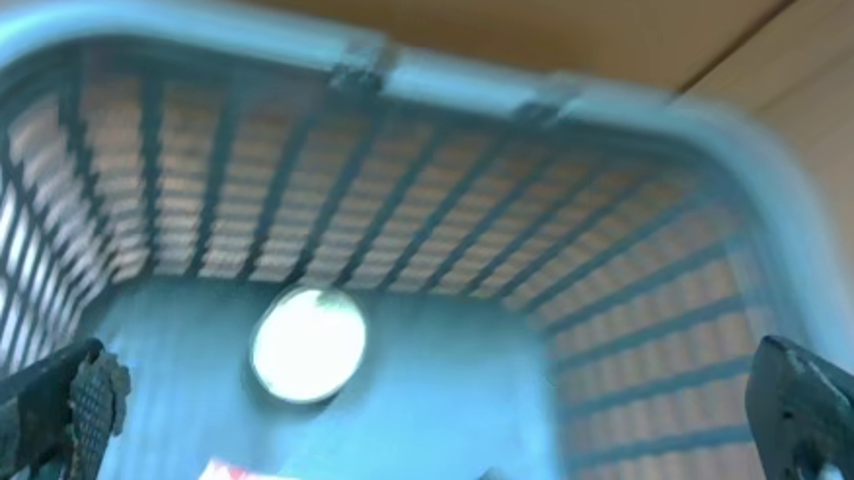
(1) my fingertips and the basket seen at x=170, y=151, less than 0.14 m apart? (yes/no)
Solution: No
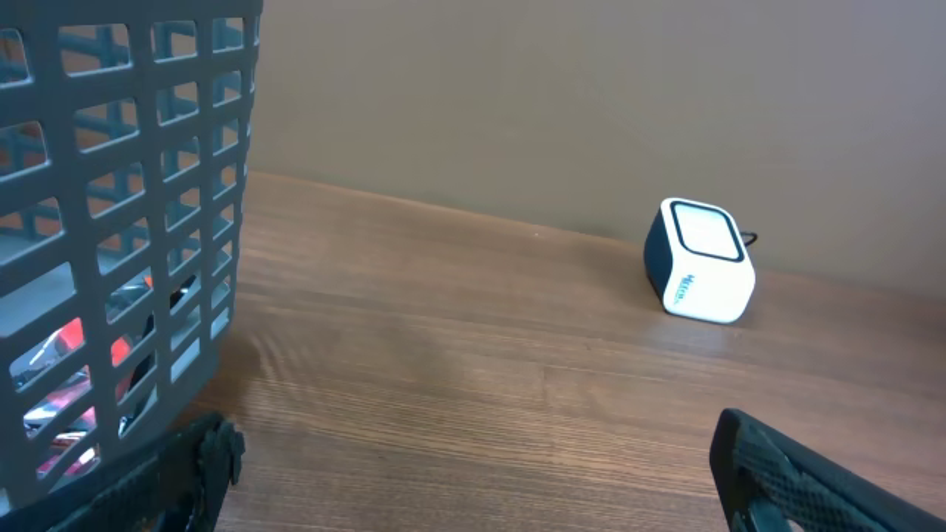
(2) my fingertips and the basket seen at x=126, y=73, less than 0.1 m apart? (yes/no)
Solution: No
